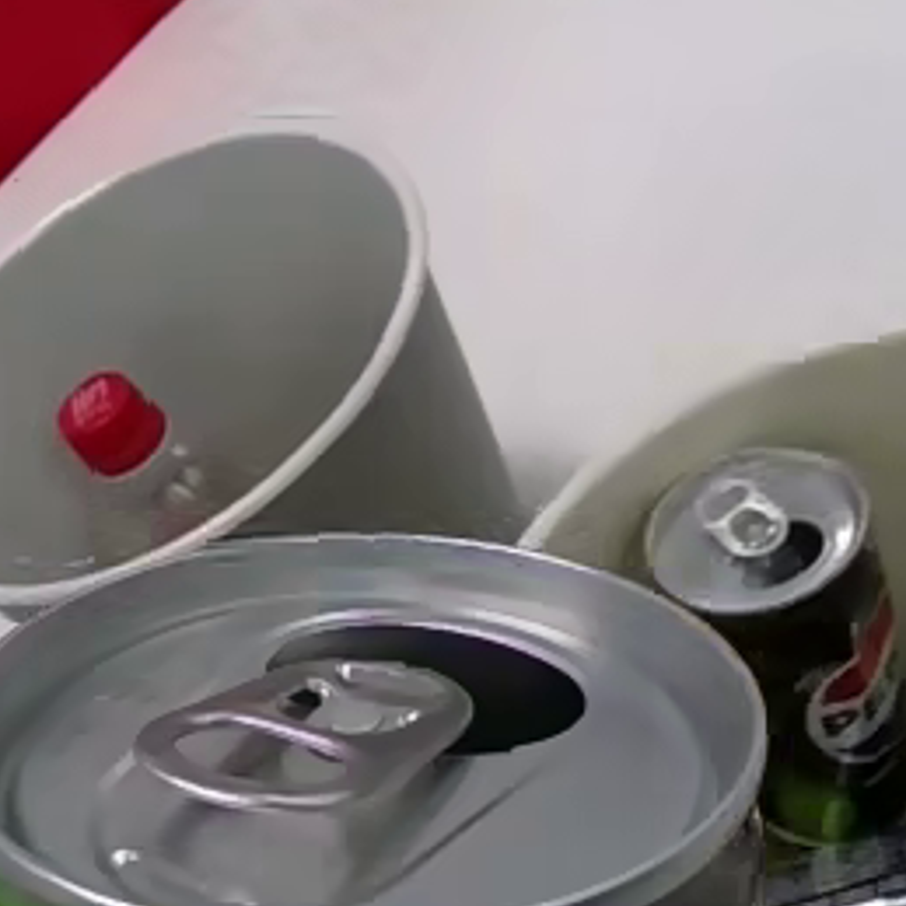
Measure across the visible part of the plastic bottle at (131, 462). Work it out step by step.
Actual size ≈ 3.1 cm
Edges: (101, 486), (170, 432)
Size in pixels = √((170 - 101)² + (486 - 432)²) = 88 px
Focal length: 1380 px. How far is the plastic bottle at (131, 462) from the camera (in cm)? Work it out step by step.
Depth = focal length × actual size / size in pixels = 1380 × 3.1 / 88 = 48.6 cm
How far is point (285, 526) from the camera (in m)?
0.398
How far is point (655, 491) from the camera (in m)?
0.353
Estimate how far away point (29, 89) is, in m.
1.073
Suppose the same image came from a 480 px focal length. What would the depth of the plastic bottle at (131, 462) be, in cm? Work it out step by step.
Depth = focal length × actual size / size in pixels = 480 × 3.1 / 88 = 16.9 cm
